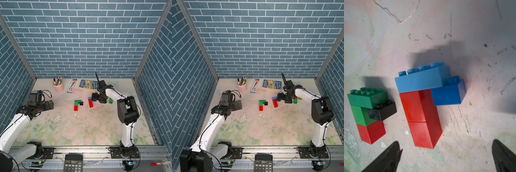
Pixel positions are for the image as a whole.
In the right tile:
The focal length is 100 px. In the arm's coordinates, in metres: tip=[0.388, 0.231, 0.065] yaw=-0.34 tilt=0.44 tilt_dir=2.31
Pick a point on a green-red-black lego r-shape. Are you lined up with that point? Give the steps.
Green-red-black lego r-shape: pixel (368, 110)
Going straight down, the gripper lands at: (457, 117)
Offset right in the picture ≈ -0.150 m
Offset up in the picture ≈ -0.004 m
Picture right, in the arm's axes = (cos(yaw), sin(yaw)) = (cos(-0.34), sin(-0.34)) = (0.943, -0.333)
Picture up, in the arm's axes = (-sin(yaw), cos(yaw)) = (0.333, 0.943)
Move = offset right * picture right + offset up * picture up = -0.150 * (0.943, -0.333) + (-0.004) * (0.333, 0.943) = (-0.143, 0.046) m
Goal = tip + move = (0.388, 0.231) + (-0.143, 0.046) = (0.245, 0.277) m
Length of the move = sqrt((-0.143)^2 + 0.046^2) = 0.150 m
Lined up (within 0.02 m)? 0.150 >= 0.02, so no
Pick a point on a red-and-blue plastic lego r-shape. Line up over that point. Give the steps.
Red-and-blue plastic lego r-shape: pixel (422, 107)
Going straight down, the gripper lands at: (457, 117)
Offset right in the picture ≈ -0.037 m
Offset up in the picture ≈ 0.022 m
Picture right, in the arm's axes = (cos(yaw), sin(yaw)) = (cos(-0.34), sin(-0.34)) = (0.943, -0.333)
Picture up, in the arm's axes = (-sin(yaw), cos(yaw)) = (0.333, 0.943)
Move = offset right * picture right + offset up * picture up = -0.037 * (0.943, -0.333) + 0.022 * (0.333, 0.943) = (-0.028, 0.033) m
Goal = tip + move = (0.388, 0.231) + (-0.028, 0.033) = (0.360, 0.264) m
Length of the move = sqrt((-0.028)^2 + 0.033^2) = 0.043 m
Lined up before the move (within 0.02 m)? 0.043 >= 0.02, so no
